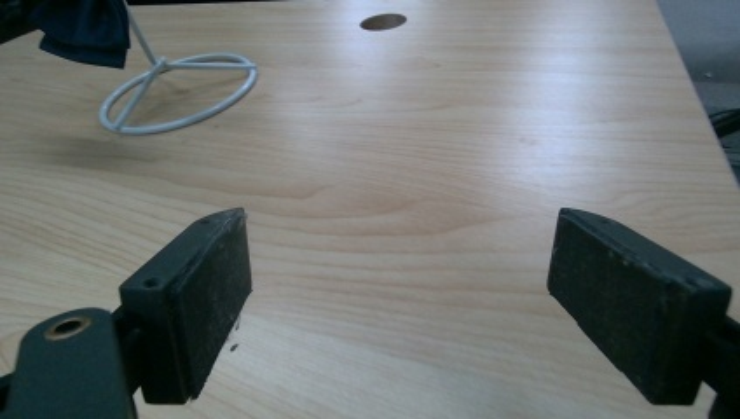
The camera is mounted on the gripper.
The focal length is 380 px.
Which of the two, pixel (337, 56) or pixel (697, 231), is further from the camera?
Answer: pixel (337, 56)
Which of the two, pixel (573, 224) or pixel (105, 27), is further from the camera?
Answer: pixel (105, 27)
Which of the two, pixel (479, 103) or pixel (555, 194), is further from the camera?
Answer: pixel (479, 103)
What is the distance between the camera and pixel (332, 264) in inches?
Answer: 7.0 inches
